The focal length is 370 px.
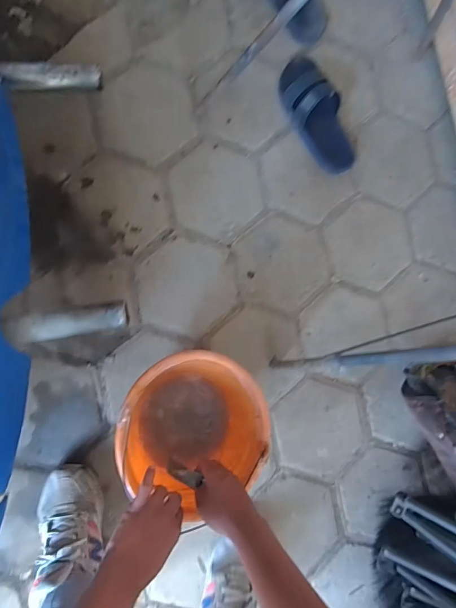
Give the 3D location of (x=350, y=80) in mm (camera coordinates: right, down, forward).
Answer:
(279, -510, 846)

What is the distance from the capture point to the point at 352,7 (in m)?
0.858

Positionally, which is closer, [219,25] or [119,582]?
[119,582]

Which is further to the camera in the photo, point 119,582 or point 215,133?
point 215,133

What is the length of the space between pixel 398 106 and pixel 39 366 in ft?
3.096

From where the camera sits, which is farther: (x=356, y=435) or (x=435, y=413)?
(x=356, y=435)

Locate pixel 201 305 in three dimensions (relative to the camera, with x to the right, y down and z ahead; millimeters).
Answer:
(-54, 3, 743)

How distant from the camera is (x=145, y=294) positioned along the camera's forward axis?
2.398ft

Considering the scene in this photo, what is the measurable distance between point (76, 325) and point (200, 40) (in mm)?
688

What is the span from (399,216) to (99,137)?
659mm

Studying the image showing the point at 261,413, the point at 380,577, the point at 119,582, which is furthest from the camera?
the point at 380,577

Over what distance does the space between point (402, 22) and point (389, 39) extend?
0.062m

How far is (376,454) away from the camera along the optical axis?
2.554 ft

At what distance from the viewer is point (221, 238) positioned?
2.499ft

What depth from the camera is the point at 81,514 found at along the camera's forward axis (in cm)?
62.9

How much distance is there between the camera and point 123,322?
478 millimetres

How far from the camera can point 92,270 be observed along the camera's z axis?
28.20 inches

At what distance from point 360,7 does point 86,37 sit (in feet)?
2.049

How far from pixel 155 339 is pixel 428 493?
668 mm

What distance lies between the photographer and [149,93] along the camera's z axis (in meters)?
0.752

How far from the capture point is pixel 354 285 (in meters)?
0.804

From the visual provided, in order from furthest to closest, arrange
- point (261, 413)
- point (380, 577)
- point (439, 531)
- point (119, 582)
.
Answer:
point (380, 577), point (439, 531), point (261, 413), point (119, 582)

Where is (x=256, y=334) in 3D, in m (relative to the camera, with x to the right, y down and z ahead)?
(0.058, 0.062, 0.752)
